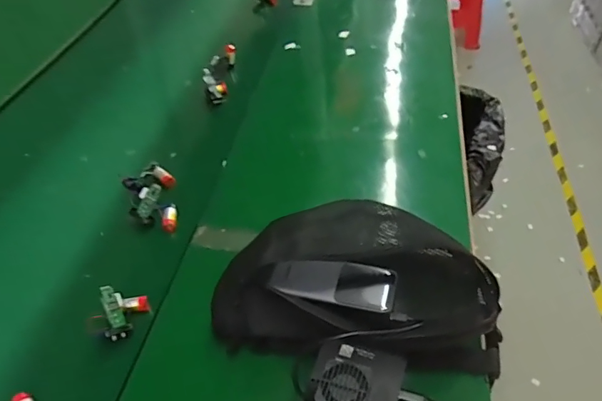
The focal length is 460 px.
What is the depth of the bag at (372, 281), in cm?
47.9
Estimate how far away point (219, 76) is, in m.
0.801
